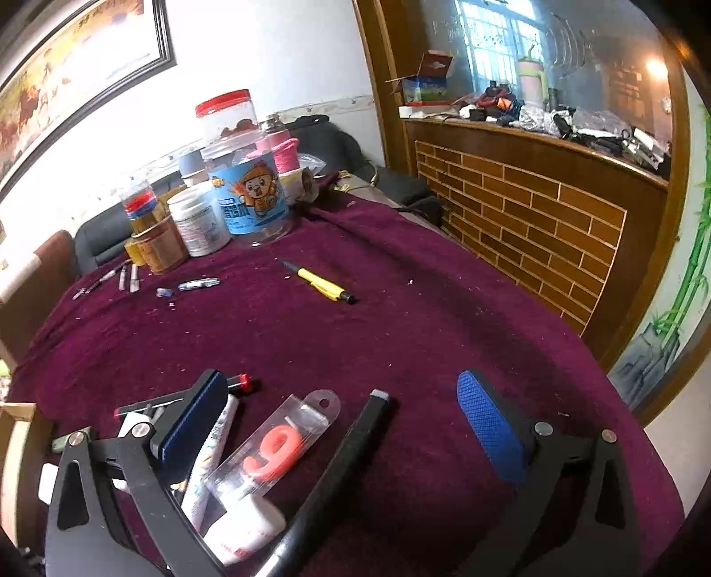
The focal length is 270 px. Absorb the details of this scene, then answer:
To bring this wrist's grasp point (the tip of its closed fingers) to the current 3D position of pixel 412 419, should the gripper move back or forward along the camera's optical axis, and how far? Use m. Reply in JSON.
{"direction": "forward", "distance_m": 0.024}

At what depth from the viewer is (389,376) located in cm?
18.3

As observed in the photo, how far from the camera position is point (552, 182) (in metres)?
0.514

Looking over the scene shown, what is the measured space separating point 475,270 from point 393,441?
0.160 meters

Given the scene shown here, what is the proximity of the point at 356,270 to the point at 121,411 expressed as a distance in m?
0.276

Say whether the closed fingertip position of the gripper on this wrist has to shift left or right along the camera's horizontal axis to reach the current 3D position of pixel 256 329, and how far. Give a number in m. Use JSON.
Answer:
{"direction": "left", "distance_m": 0.081}

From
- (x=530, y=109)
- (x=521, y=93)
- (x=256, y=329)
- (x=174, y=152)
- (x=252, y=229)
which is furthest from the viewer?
(x=174, y=152)

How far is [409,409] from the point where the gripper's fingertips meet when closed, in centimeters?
6.5

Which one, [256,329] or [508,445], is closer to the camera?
[508,445]

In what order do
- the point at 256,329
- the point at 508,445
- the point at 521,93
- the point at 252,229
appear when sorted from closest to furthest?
the point at 508,445, the point at 256,329, the point at 252,229, the point at 521,93

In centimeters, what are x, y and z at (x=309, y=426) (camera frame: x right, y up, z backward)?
(-2.0, -8.5, -15.7)

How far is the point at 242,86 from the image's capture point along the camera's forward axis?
1.167m

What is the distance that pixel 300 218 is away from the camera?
404mm

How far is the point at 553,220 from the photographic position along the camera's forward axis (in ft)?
1.839

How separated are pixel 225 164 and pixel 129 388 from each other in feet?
0.970

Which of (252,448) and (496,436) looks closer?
(496,436)

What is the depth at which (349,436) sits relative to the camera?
141mm

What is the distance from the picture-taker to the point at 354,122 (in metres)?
1.493

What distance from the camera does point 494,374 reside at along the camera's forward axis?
16.1 centimetres

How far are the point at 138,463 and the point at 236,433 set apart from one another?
0.404 ft

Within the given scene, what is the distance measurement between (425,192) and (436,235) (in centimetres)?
86.5

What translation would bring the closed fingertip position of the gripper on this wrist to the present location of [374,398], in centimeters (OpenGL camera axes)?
(1.9, -2.9, -2.9)

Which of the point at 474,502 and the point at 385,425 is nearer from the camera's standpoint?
the point at 474,502

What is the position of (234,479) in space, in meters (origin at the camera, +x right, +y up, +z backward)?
(-0.066, -0.117, -0.131)

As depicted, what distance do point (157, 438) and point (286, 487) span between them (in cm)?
10.0

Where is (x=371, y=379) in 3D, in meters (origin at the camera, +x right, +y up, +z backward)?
(0.021, -0.062, -0.185)

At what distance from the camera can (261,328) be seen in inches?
9.71
